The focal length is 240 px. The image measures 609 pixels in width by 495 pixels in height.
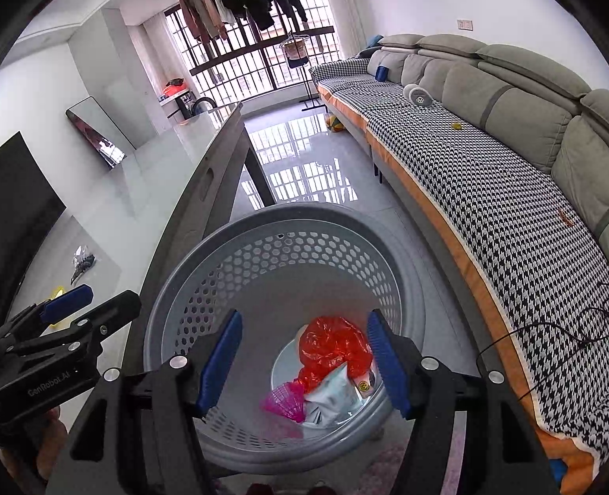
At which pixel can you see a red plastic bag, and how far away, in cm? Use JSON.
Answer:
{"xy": [330, 349], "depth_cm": 32.2}

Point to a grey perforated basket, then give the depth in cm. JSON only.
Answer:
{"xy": [287, 215], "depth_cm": 26.9}

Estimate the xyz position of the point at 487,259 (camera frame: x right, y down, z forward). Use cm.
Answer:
(42.3, 2.2, 44.3)

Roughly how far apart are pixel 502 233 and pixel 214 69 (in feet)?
13.017

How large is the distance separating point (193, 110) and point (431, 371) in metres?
3.503

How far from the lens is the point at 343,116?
1641mm

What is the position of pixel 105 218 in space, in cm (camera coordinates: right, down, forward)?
(-44.3, -7.0, 40.1)

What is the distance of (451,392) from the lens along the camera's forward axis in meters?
0.054

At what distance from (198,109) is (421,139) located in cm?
301.4

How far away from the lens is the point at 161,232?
271mm

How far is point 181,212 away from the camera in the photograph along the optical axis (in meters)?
0.318

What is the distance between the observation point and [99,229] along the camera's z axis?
37.2 centimetres

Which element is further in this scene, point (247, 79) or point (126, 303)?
point (247, 79)

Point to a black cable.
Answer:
(558, 328)

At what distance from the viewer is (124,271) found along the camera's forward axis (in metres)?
0.243

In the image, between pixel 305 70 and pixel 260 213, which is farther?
pixel 305 70

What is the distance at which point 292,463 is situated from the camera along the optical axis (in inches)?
3.80

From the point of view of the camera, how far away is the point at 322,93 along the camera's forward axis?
193.4cm

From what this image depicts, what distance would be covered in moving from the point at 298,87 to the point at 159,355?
376.4 centimetres

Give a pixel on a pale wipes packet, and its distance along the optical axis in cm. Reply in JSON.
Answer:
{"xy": [335, 396], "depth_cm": 29.5}

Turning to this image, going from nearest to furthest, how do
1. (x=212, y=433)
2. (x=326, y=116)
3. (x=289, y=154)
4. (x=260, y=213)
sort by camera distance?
1. (x=212, y=433)
2. (x=260, y=213)
3. (x=289, y=154)
4. (x=326, y=116)
